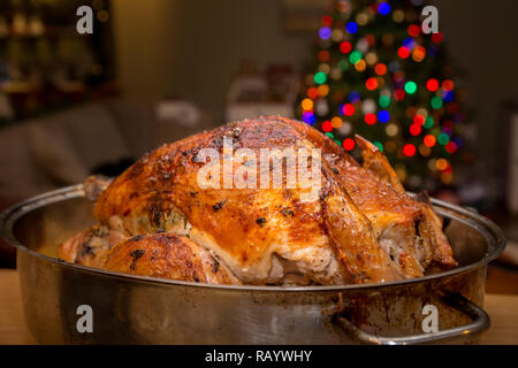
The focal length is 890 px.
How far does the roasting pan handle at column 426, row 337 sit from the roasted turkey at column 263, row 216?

18.7 cm

